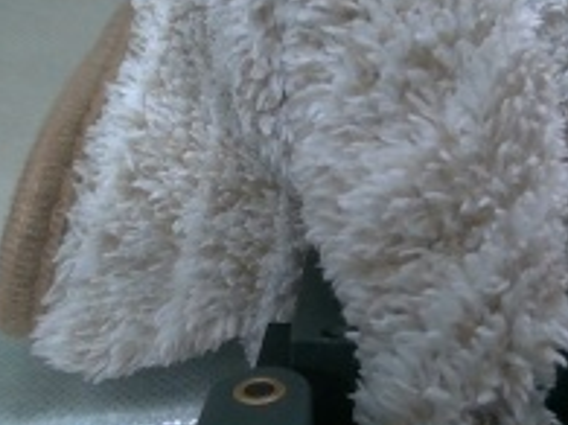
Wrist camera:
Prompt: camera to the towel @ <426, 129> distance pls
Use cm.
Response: Somewhere near 7.7 centimeters.

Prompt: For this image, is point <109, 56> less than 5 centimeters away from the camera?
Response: no

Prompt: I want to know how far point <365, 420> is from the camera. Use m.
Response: Point <365, 420> sits about 0.073 meters away.

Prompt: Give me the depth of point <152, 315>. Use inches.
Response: Point <152, 315> sits about 3.8 inches away.

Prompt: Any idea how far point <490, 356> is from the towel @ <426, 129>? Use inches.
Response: Roughly 1.1 inches in a straight line.

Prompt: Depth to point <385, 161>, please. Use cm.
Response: About 7.8 centimeters from the camera.

